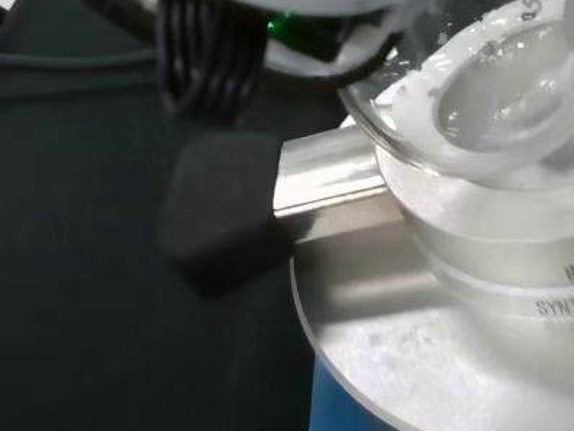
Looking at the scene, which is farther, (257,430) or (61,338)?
(61,338)

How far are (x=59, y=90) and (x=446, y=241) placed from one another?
1.205ft

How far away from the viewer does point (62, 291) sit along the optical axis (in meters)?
0.397

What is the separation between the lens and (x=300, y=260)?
0.224m

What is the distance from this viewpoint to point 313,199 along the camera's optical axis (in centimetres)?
20.7

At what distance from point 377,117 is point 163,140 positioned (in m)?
0.270

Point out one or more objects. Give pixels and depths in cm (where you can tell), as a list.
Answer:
- bulb (498, 69)
- black knob (222, 212): 21.3 cm

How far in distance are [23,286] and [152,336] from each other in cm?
8.5

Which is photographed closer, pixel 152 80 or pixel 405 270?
pixel 405 270

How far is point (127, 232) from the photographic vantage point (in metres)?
0.405

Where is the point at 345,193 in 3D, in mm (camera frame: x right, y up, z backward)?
(14, 5, -204)

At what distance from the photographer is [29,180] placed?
0.460 meters

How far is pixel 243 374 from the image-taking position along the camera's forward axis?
0.328 metres

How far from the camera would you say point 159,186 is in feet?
1.370

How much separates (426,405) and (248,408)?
14.3 cm

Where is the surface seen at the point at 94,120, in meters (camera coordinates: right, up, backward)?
(-0.101, 0.050, -0.472)

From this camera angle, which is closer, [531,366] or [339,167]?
[531,366]

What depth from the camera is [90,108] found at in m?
0.480
